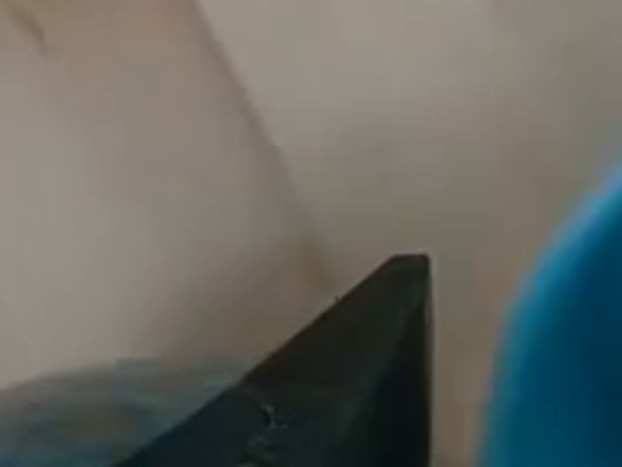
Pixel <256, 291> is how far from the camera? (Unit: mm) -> approximately 204 mm
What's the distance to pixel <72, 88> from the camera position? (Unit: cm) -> approximately 20.7 cm
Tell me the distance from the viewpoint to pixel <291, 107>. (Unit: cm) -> approximately 19.6 cm
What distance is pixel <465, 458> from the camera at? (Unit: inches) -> approximately 7.8 in
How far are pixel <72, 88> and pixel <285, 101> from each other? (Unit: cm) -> approximately 4.2 cm
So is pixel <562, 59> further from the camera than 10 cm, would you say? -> yes
